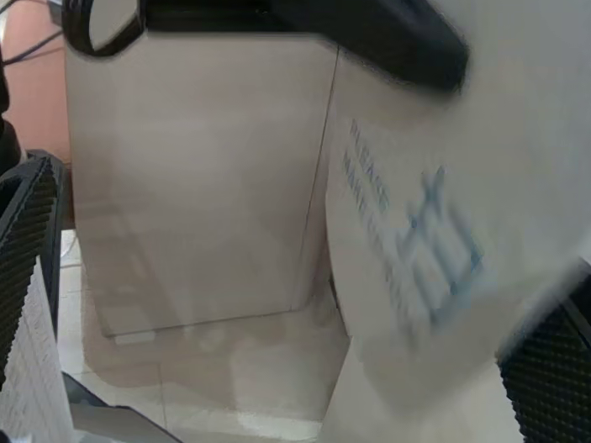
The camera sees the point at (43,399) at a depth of 364 mm.
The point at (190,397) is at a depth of 1004 mm.
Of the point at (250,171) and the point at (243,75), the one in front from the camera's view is the point at (243,75).
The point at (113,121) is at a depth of 706 mm.
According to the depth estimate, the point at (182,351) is 1063 mm from the camera.
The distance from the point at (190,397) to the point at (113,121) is 558 mm.
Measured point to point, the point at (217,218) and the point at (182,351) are 328 mm apart.
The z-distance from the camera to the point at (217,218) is 898 mm.
